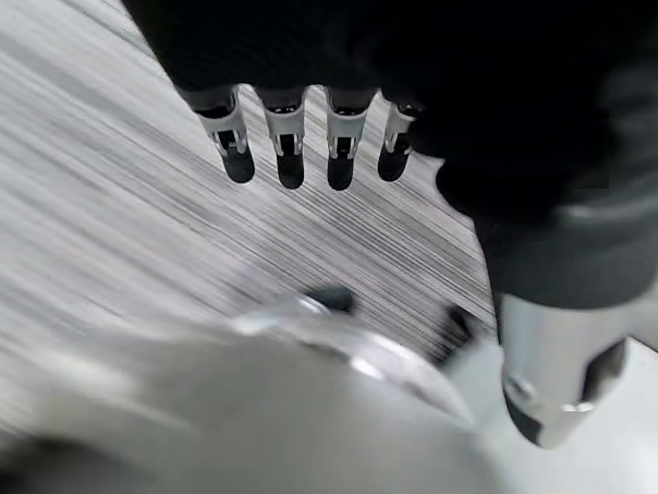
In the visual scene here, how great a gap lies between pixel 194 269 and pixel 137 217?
11.9cm

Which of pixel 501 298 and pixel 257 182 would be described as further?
pixel 257 182

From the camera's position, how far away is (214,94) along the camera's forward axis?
0.367 ft

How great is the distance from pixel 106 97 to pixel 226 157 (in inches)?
20.26

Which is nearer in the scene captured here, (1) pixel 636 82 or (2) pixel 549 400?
(1) pixel 636 82

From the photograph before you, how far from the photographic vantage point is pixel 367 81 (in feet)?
0.217

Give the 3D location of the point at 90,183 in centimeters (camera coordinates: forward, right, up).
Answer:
(54.3, -36.7, 9.7)

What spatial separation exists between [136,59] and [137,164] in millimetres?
167

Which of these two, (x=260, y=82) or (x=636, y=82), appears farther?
(x=260, y=82)

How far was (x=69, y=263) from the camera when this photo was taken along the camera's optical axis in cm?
53.0

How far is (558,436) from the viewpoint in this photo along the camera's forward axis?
0.278 ft

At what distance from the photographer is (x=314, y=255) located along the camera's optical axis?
559mm

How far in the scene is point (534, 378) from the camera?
0.078 metres

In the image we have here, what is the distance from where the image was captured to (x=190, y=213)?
550 mm

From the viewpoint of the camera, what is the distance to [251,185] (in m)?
0.561

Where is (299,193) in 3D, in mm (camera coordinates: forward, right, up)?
(565, -49, 87)

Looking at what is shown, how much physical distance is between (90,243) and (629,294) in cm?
63.4
